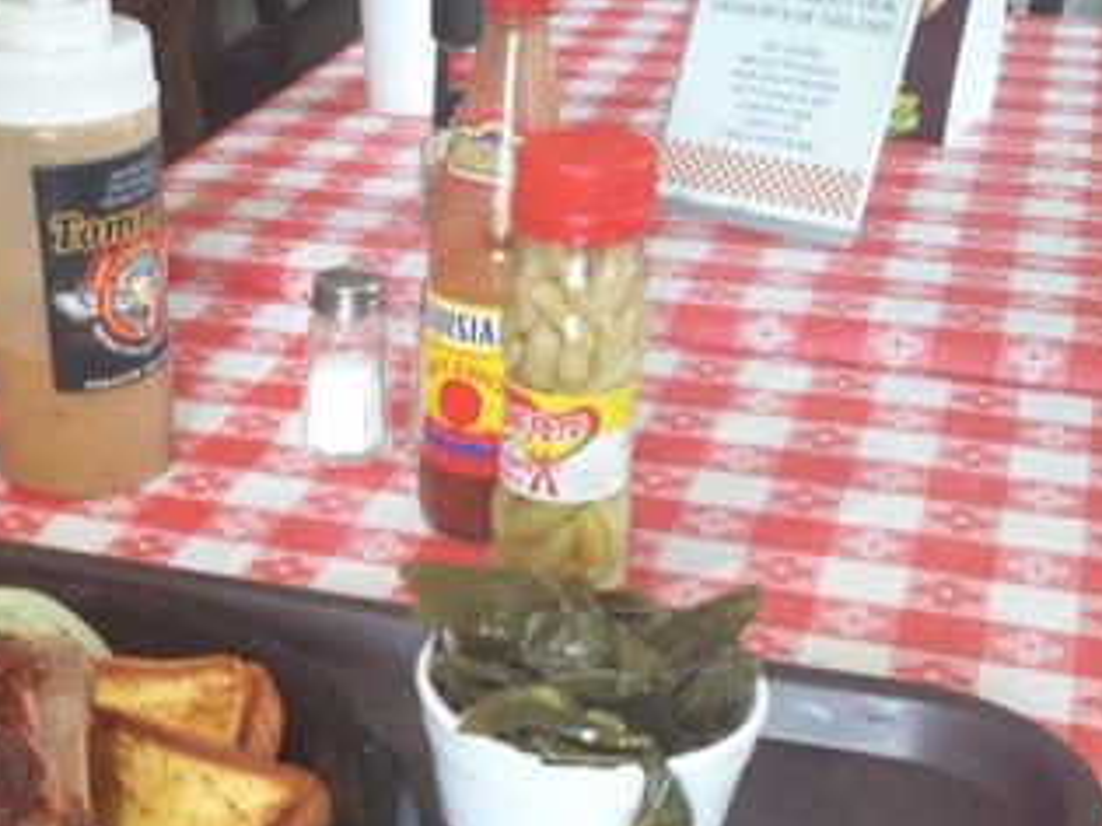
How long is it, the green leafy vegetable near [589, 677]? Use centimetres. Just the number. 10.2
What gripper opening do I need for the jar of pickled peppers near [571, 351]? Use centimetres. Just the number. 4.4
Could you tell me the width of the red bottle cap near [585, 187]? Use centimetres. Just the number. 4.5
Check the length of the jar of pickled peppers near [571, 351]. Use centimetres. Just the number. 14.9
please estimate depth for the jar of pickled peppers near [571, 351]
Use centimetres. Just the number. 98.2
